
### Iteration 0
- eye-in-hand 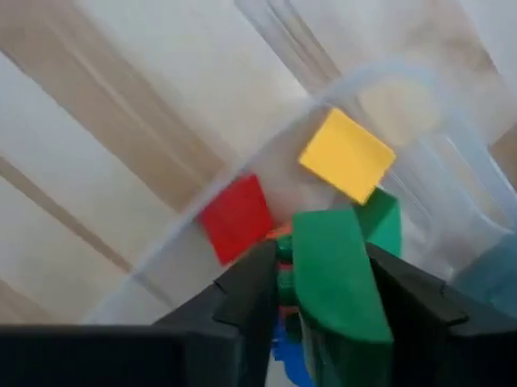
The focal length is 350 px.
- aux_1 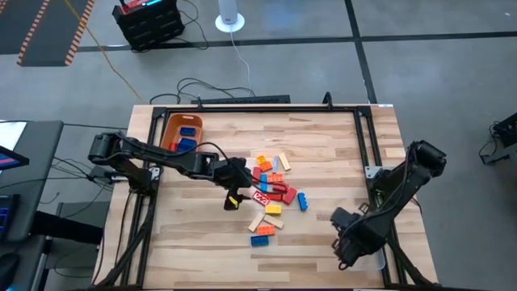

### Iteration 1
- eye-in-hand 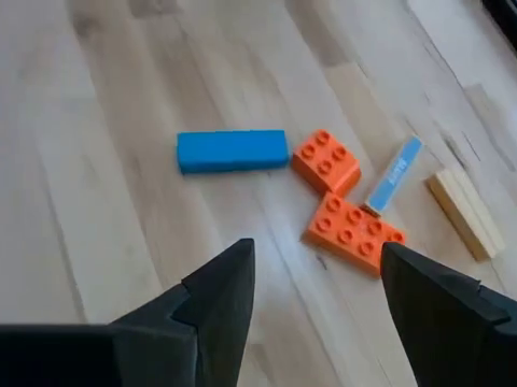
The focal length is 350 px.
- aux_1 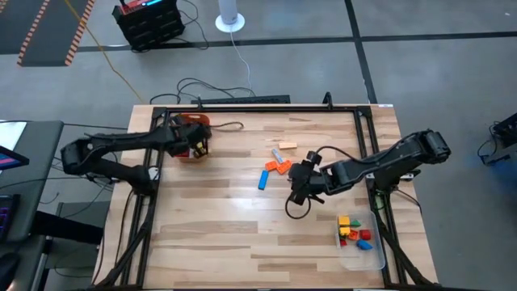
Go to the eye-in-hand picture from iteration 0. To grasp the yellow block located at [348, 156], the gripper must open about 40 mm.
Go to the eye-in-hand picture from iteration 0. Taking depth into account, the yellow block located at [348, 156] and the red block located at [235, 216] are 63 mm apart.
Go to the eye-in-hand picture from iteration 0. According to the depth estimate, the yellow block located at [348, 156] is 165 mm from the camera.
